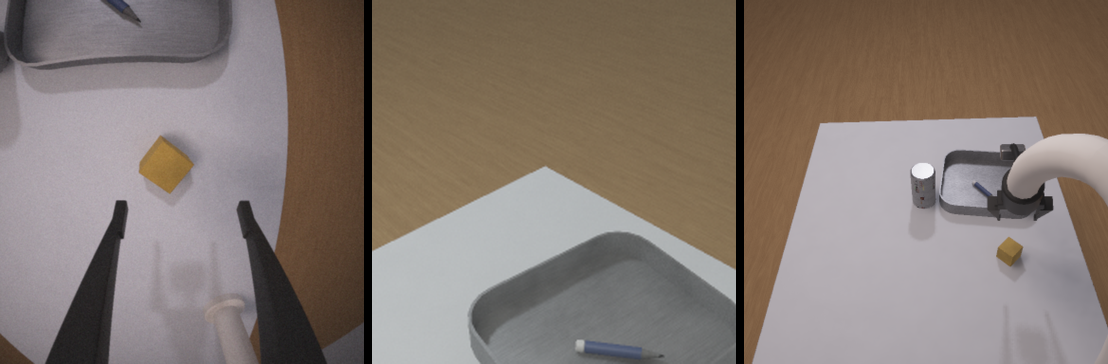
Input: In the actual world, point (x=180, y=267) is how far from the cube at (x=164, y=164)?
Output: Around 7.8 inches.
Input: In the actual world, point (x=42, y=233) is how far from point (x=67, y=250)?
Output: Around 1.9 inches.
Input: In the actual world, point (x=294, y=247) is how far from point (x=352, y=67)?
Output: Around 47.3 inches.
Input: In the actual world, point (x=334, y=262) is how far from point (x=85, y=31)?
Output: Around 84.2 inches.
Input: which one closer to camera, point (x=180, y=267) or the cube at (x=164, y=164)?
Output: The cube at (x=164, y=164) is nearer.
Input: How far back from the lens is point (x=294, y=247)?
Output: Its depth is about 50.5 inches.
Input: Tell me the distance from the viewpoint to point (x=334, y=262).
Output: 58.8 inches from the camera.
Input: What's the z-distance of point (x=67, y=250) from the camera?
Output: 11.9 inches from the camera.
